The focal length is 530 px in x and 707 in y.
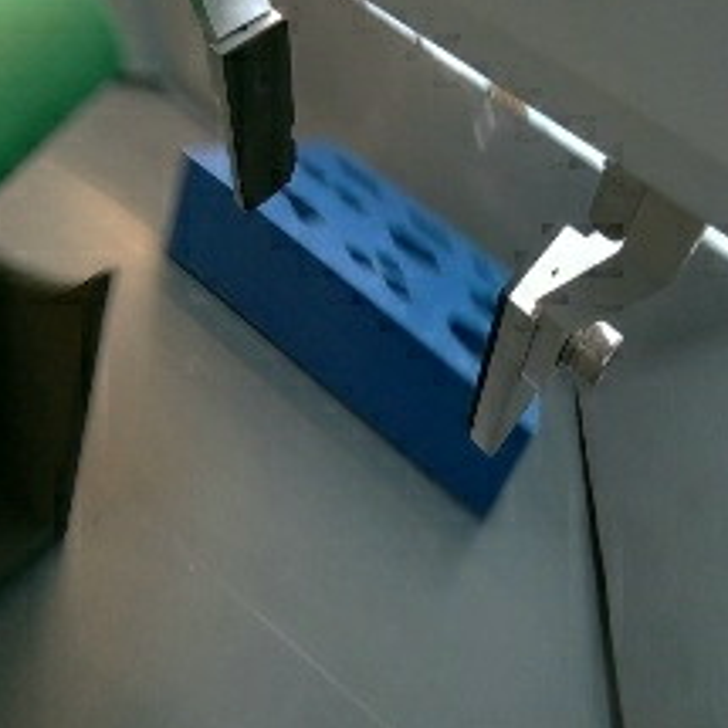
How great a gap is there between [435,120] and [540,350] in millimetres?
449

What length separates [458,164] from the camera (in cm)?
52.3

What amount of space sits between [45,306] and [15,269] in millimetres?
15

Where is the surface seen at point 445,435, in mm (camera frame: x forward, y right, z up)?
(289, 44, -29)

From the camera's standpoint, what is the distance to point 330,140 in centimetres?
54.2

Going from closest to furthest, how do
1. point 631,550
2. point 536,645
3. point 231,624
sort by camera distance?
point 231,624, point 536,645, point 631,550

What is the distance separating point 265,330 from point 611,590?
223 mm

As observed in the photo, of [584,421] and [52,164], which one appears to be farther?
[584,421]

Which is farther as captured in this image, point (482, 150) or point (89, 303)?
point (482, 150)

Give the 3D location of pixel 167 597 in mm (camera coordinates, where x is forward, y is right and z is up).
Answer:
(171, -65, -59)

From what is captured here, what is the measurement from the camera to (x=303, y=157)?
1.369ft

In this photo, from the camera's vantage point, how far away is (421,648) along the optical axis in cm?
21.0

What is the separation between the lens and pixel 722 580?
0.265 metres

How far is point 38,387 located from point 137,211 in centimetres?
21.9

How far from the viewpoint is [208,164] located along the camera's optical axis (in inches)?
12.09

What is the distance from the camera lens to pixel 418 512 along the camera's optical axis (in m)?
0.271

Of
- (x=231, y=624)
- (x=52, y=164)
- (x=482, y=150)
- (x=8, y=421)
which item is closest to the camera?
(x=8, y=421)

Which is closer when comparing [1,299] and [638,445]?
[1,299]

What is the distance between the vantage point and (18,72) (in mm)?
141

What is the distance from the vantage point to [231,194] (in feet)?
0.985

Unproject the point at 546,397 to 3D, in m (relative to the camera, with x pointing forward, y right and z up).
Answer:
(0.477, 0.163, -0.023)

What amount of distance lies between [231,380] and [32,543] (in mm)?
126

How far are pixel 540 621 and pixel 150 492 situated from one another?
0.615 feet
